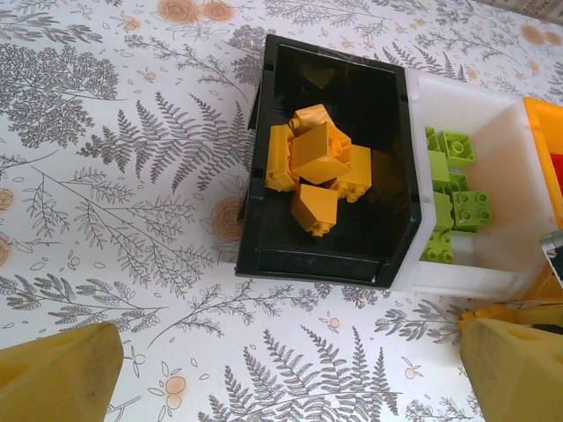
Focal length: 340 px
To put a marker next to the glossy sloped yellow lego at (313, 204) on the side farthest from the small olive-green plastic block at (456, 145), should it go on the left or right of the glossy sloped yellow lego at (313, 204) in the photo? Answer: left
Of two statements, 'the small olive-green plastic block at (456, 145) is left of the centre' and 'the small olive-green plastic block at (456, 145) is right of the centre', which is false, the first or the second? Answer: the first
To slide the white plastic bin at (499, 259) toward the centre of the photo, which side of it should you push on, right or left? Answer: right
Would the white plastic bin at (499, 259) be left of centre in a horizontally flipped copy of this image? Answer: yes
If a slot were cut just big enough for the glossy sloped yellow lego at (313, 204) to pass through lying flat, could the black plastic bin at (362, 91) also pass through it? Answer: no
